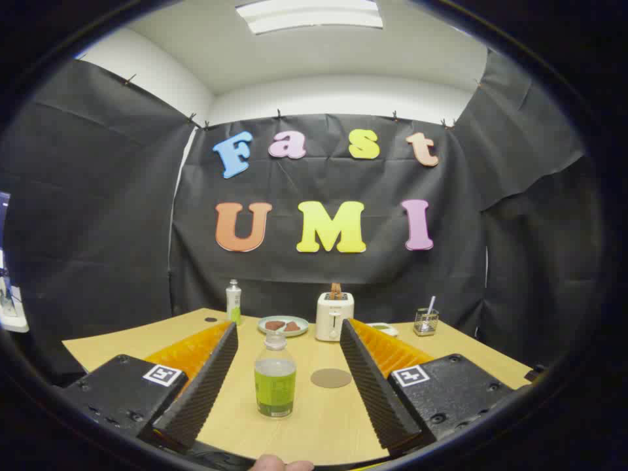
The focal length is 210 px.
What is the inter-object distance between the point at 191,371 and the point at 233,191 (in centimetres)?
110.6

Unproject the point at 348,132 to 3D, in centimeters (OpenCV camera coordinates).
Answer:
(21.3, -67.0, 105.5)

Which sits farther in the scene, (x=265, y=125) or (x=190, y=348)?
(x=265, y=125)

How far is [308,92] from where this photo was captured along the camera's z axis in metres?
1.237

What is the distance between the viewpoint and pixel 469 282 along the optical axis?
0.877 m

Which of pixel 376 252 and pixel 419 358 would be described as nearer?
pixel 419 358

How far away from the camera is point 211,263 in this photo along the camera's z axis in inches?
37.89

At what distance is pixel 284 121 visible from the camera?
43.72 inches

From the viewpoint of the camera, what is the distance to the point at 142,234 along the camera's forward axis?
0.753 meters

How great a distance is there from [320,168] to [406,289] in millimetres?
809

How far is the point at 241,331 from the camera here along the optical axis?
63.8cm

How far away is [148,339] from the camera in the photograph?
0.394m

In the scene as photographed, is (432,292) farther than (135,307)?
Yes

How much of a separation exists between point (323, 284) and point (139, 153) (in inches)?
46.66

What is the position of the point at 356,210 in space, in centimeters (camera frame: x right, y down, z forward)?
(20.4, -13.8, 99.6)

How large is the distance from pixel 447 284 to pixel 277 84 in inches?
79.40

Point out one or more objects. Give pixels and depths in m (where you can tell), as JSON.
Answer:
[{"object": "round brown coaster", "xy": [331, 377], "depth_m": 0.363}, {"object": "small clear cup", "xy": [426, 322]}, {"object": "wooden table", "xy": [320, 418]}, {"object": "white toaster", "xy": [334, 316], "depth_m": 0.594}, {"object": "small clear bottle", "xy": [275, 377]}, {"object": "plate", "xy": [283, 324], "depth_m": 0.723}]

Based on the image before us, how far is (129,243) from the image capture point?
67.3 centimetres
